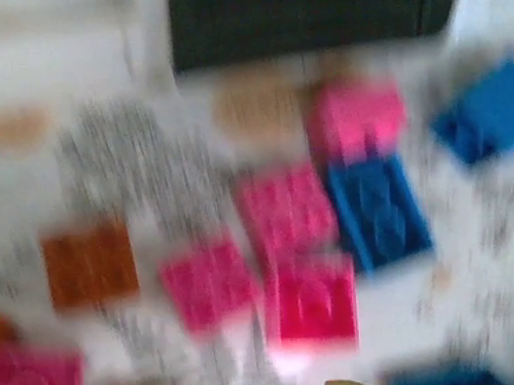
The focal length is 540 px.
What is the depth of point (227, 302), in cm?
20.1
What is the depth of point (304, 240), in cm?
21.1
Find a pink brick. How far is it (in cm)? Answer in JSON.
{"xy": [28, 380], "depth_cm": 18.5}
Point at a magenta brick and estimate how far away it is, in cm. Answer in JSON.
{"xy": [287, 212], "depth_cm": 21.3}
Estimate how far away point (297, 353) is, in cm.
22.2
